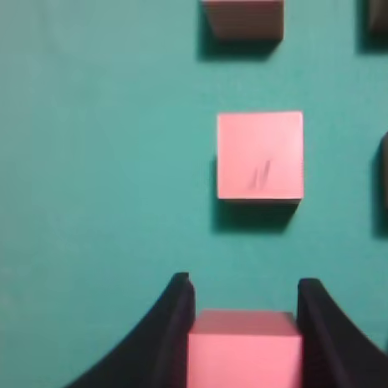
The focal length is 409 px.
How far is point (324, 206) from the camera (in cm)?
17.5
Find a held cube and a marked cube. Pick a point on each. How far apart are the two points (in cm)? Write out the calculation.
Held cube: pixel (243, 355), depth ≈ 10.3 cm
Marked cube: pixel (259, 156), depth ≈ 14.5 cm
Offset in the image plane ≈ 5.3 cm
Depth offset = 14.5 - 10.3 = 4.2 cm
Distance = sqrt(offset in the image plane^2 + depth offset^2) = sqrt(5.3^2 + 4.2^2) = 6.8 cm
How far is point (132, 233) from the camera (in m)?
0.18
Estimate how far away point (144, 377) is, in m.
0.07
